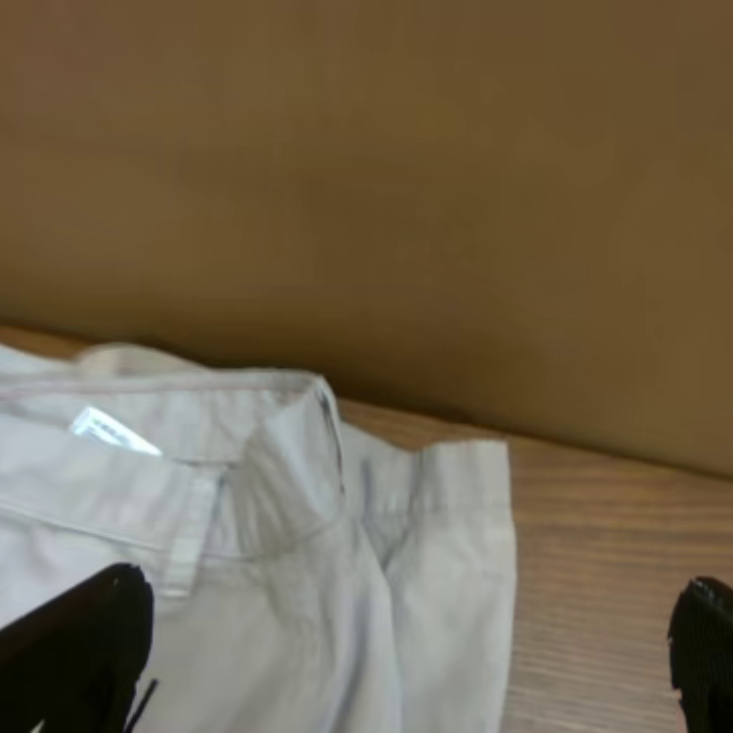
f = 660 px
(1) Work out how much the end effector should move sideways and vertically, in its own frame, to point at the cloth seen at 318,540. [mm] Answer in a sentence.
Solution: The alignment correction needed for the cloth seen at 318,540 in the gripper frame is 38 millimeters to the left and 96 millimeters down.
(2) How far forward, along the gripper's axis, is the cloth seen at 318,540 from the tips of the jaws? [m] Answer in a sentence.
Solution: The cloth seen at 318,540 lies ahead of the gripper tips, along the gripper axis, by 0.125 meters.
